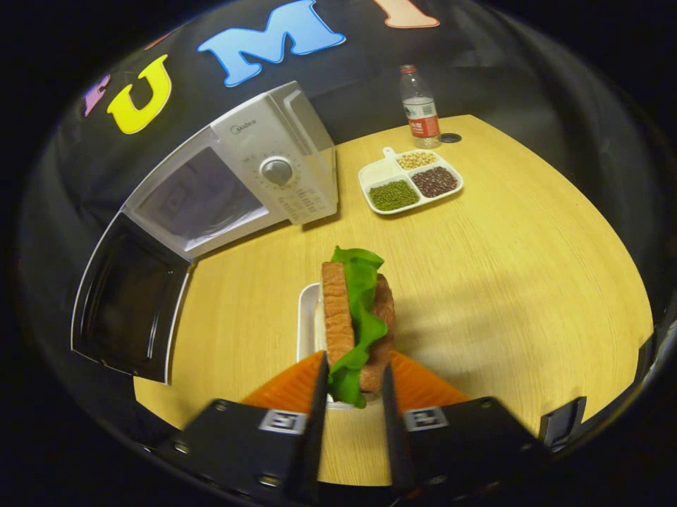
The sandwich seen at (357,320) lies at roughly 123 mm from the camera.
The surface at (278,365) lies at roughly 252 mm from the camera.
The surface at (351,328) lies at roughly 119 mm from the camera.
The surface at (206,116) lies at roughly 416 mm from the camera.
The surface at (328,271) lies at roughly 142 mm from the camera.
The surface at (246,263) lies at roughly 396 mm from the camera.
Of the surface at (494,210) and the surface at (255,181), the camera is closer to the surface at (494,210).
